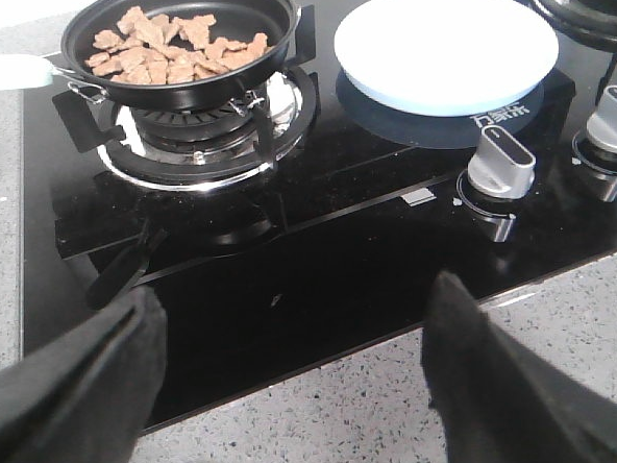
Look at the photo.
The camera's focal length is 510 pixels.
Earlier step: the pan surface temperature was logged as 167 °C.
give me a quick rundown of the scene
A black glossy gas stove sits on a speckled grey countertop, with a black pan of brown pieces on the left burner. A pale round dish is to the right of the pan, and there are silver control knobs on the right side. Two dark, blurry gripper fingers show at the bottom of the frame.
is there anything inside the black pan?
Yes, there are small brown pieces in the pan.
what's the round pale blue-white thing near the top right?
It's a plate or shallow dish.
What's the distance from my viewpoint to point (394, 99)? Tell me briefly.
In camera coordinates, point (394, 99) has a depth of 39.7 centimetres.
Guess how far the meat located at (169, 47) is from the lens. Use a full sentence.
The camera is separated from the meat located at (169, 47) by 36.3 centimetres.
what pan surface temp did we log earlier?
The logged pan surface temperature was 167 °C.
